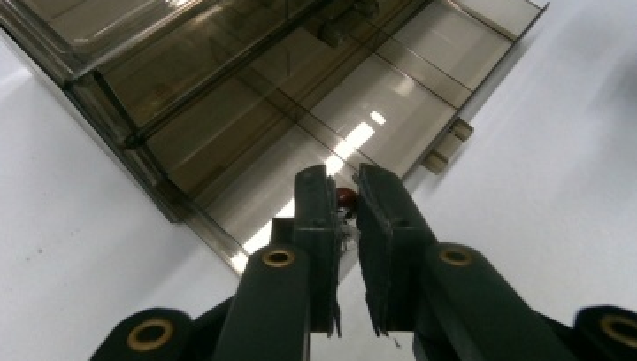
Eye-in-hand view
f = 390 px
Q: how far is point (98, 168) from point (239, 75) in real life
A: 0.101 m.
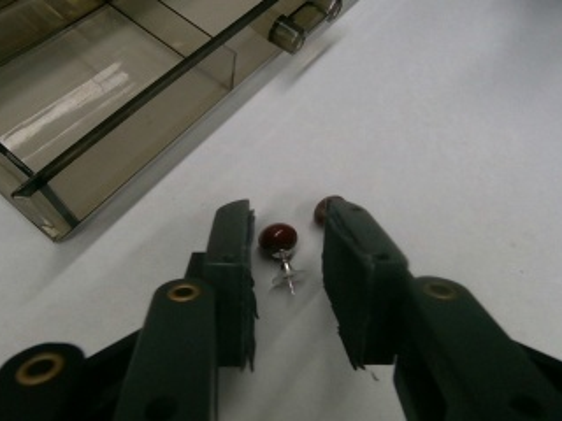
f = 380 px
Q: how far is point (510, 199) from point (143, 246) in real life
A: 0.125 m.
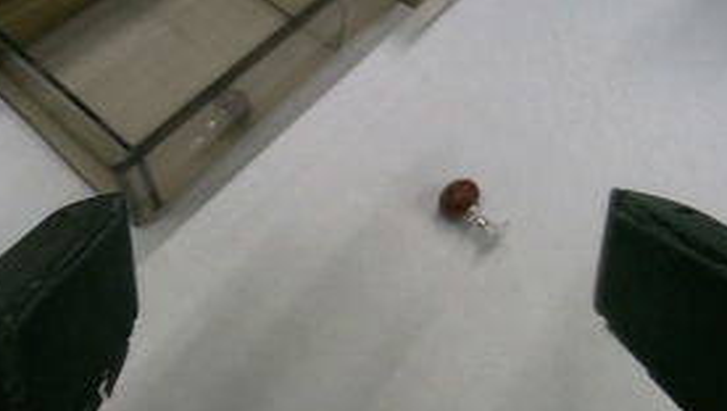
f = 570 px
Q: how far is point (514, 391) from point (638, 114) in real life
A: 0.094 m.
